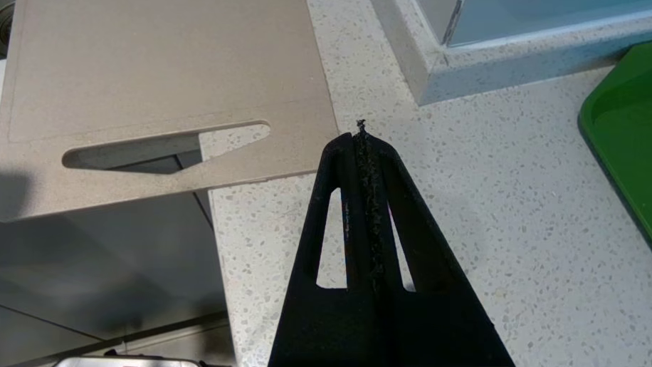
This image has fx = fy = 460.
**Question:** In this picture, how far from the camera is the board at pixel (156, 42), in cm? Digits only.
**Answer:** 38.2

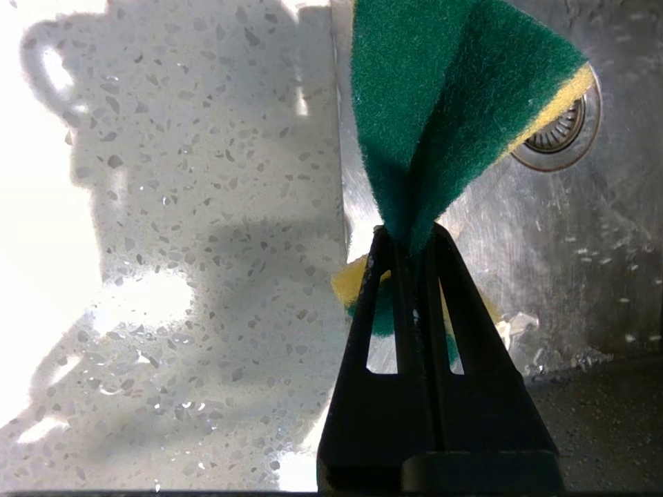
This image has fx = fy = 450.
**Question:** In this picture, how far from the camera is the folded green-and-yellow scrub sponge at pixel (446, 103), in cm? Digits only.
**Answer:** 9.8

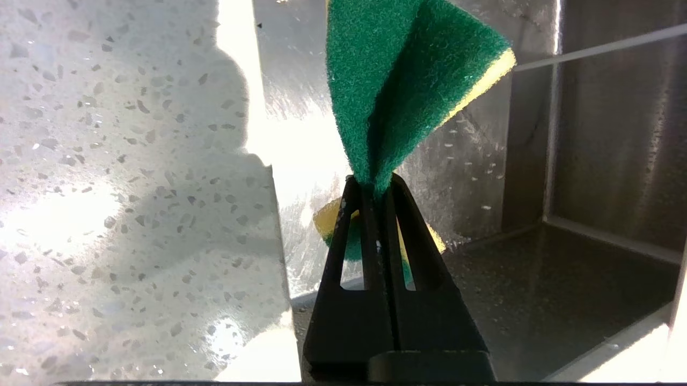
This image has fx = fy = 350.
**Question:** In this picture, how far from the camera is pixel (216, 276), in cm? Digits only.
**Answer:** 12.6

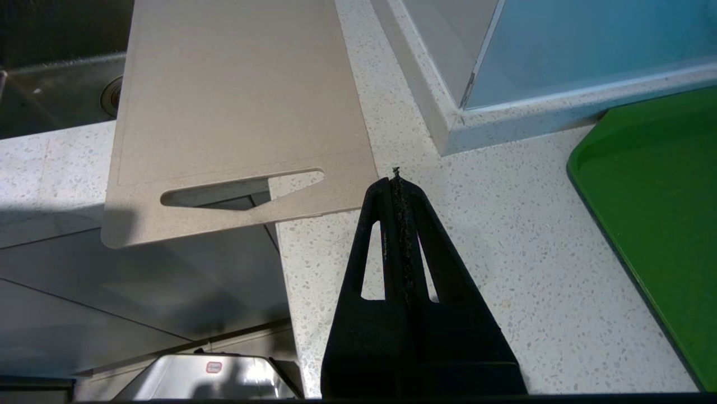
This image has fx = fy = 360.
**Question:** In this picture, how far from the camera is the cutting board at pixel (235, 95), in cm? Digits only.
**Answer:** 39.7

